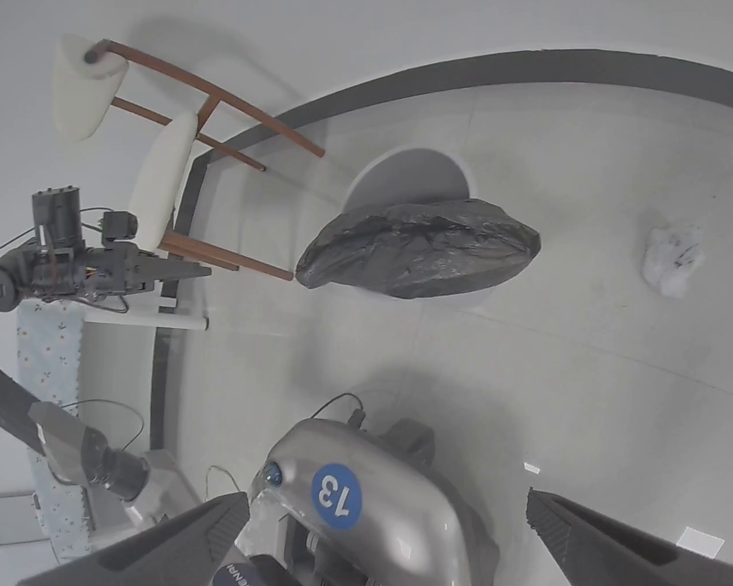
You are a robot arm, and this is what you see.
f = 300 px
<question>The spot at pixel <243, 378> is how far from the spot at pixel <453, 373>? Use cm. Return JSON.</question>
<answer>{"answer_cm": 77.7}</answer>
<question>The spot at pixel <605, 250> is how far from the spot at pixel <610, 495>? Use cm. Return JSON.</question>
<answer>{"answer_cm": 41.3}</answer>
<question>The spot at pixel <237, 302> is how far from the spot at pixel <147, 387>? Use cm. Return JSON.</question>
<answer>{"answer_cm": 93.8}</answer>
